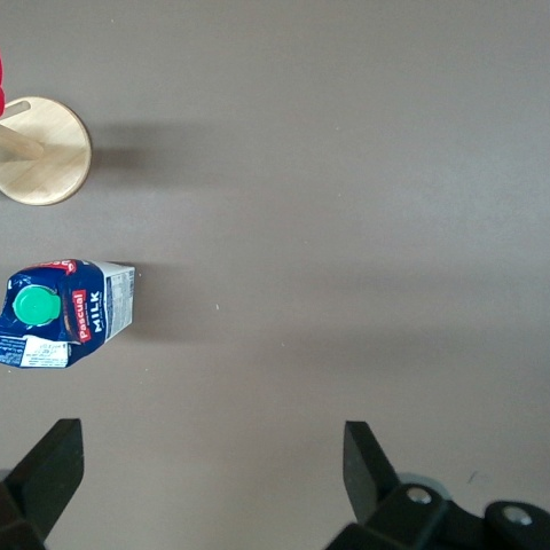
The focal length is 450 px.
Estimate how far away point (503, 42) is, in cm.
52.5
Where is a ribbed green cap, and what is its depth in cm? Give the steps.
Position in the image: (37, 304)
Endpoints: (13, 305), (61, 305)
Apparent span = 61 - 13 = 48 px
Physical span ≈ 3.7 cm
Distance = focal length × physical span / apparent span = 450 × 3.7 / 48 = 34.7 cm
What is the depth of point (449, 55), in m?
0.526
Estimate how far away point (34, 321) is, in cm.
35.2
